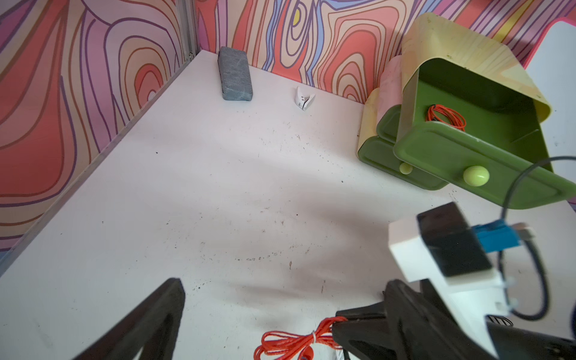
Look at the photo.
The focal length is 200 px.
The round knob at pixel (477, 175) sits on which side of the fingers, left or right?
right

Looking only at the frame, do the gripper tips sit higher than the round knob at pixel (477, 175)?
no

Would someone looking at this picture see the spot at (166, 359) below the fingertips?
yes

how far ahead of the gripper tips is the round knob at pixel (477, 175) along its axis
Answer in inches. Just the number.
6.0

